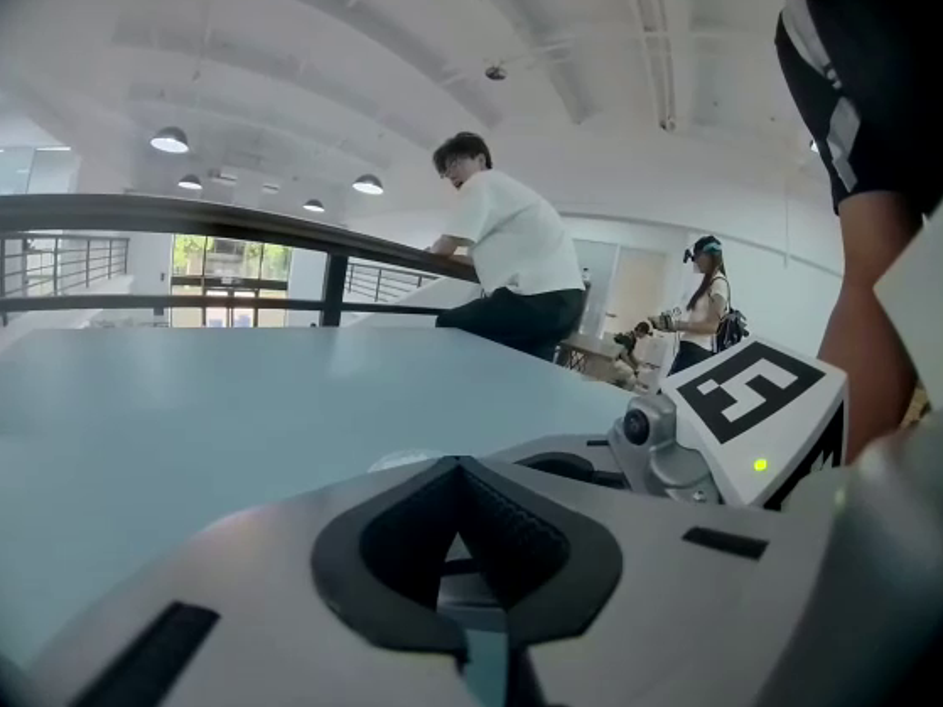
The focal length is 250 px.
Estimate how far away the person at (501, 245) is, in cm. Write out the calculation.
Actual size ≈ 56.9 cm
Edge pixels: (434, 243), (574, 248)
Size in the image = √((574 - 434)² + (248 - 243)²) = 140 px
Distance from the camera = focal length · actual size / size in the image = 250 · 56.9 / 140 = 101.6 cm
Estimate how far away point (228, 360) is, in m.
0.34
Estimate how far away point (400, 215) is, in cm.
487.6
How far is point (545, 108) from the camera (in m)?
2.80
